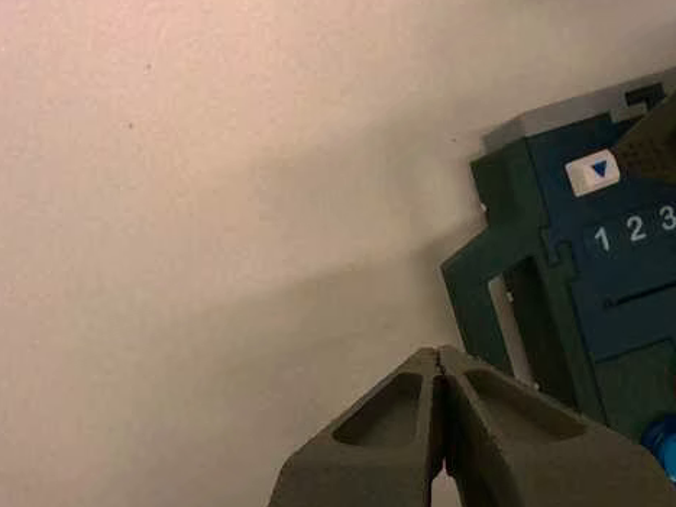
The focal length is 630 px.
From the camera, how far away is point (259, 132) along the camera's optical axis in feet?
1.126

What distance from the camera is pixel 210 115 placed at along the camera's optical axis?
344mm

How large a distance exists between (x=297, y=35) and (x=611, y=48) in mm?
173

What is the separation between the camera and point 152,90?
0.344m

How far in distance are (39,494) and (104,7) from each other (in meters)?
0.265

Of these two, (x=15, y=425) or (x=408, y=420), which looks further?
(x=15, y=425)

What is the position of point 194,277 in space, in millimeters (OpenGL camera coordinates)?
(-76, -13, -348)

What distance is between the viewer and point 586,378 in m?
0.259

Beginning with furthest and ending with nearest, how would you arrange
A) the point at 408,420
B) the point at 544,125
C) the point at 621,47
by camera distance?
the point at 621,47
the point at 544,125
the point at 408,420

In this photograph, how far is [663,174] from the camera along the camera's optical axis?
0.227 meters

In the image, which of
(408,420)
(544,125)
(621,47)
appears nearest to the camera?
(408,420)

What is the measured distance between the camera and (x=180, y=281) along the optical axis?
349 mm

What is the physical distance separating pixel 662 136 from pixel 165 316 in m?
0.260

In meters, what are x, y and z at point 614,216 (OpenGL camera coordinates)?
(0.117, 0.016, -0.255)

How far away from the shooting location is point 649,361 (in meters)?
0.258

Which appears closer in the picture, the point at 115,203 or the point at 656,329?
the point at 656,329

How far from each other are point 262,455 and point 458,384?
262 millimetres

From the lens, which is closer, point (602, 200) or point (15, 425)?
point (602, 200)

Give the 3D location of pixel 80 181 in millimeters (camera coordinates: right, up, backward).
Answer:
(-136, 38, -347)

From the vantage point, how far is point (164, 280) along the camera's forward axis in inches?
13.73

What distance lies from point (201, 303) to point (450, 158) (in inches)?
6.18

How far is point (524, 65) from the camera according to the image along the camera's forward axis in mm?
338

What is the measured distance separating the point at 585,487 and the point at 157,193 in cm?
30.6
